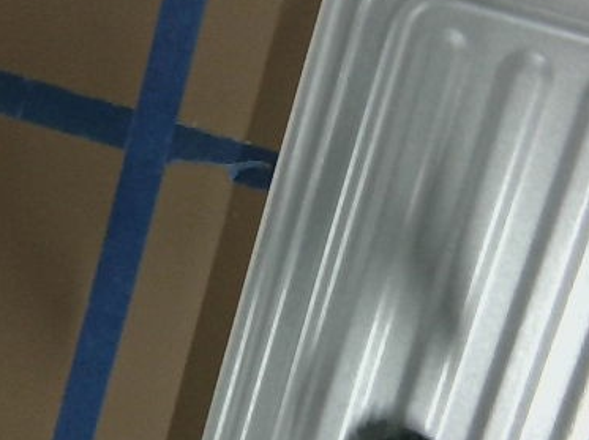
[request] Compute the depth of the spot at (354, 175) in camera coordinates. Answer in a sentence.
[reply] It's 17 centimeters away.
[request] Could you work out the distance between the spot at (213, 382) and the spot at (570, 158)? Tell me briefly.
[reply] roughly 10 centimeters
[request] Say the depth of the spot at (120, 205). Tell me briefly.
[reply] Depth: 18 centimeters.
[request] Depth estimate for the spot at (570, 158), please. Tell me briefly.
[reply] Roughly 17 centimeters.
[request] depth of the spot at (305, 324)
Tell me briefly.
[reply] 18 centimeters from the camera.
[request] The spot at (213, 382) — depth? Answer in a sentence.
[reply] That's 18 centimeters.
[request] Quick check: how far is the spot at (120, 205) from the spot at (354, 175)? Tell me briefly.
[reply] ~6 centimeters
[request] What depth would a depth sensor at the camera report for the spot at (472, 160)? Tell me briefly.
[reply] Roughly 17 centimeters.
